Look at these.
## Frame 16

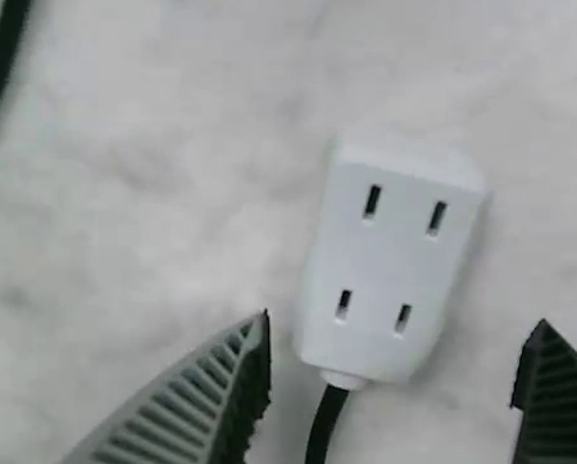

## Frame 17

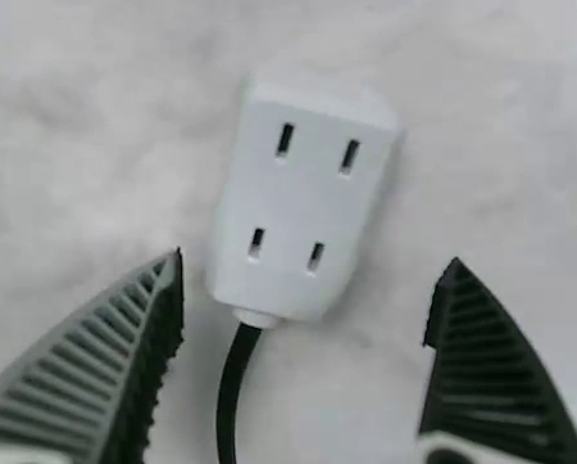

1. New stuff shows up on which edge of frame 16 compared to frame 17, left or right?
left
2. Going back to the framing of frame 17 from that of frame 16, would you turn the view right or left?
right
